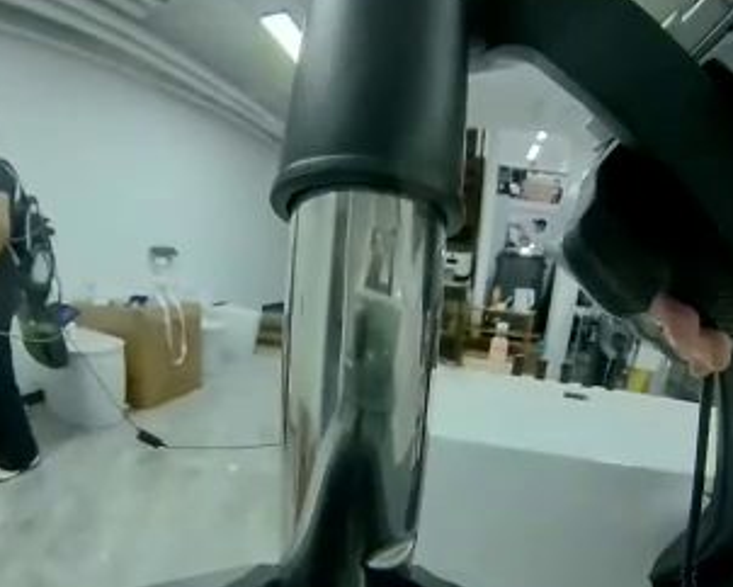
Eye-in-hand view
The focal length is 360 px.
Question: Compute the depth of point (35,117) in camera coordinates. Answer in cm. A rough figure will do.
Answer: 181 cm.

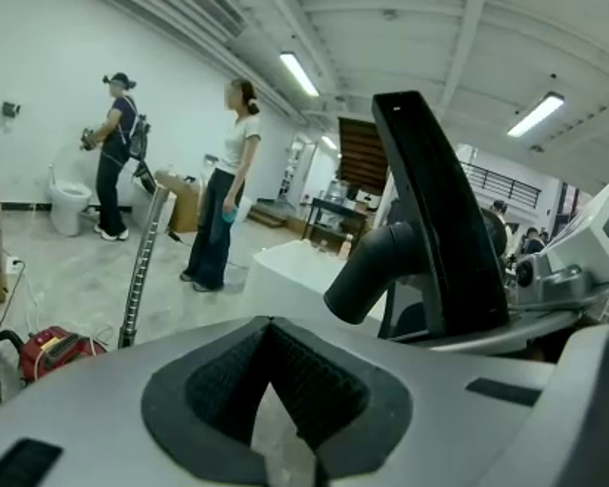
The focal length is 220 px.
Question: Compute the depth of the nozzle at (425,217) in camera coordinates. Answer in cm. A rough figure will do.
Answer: 14 cm.

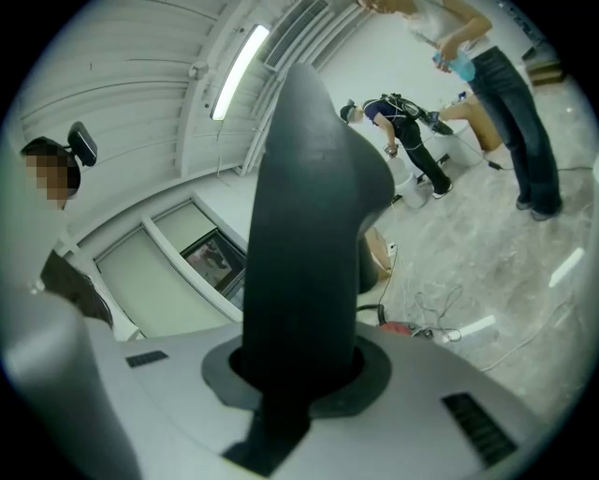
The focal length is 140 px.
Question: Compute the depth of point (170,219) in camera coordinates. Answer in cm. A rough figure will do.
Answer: 157 cm.

